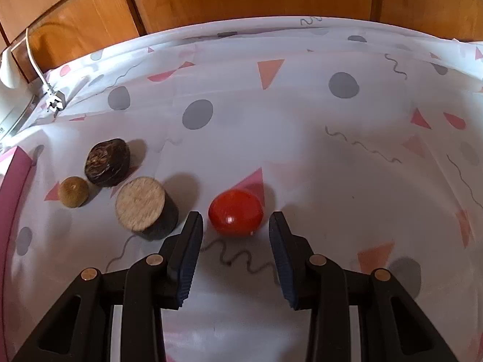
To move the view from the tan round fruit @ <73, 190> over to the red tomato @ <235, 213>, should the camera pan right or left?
right

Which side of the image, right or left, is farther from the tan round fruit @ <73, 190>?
right

